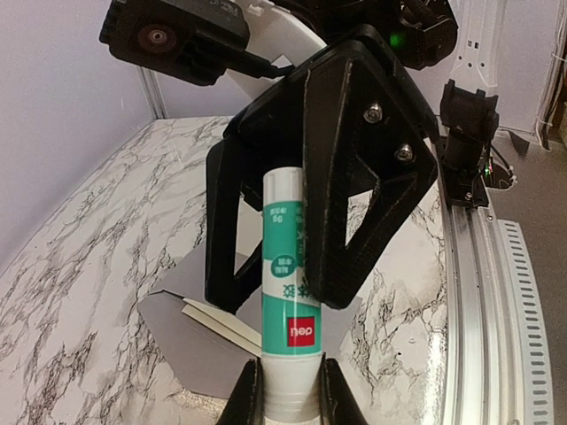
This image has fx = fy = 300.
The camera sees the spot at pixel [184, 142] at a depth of 0.612 metres.
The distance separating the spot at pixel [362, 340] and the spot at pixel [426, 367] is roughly 0.069 metres.
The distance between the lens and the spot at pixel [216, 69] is 0.113 metres.
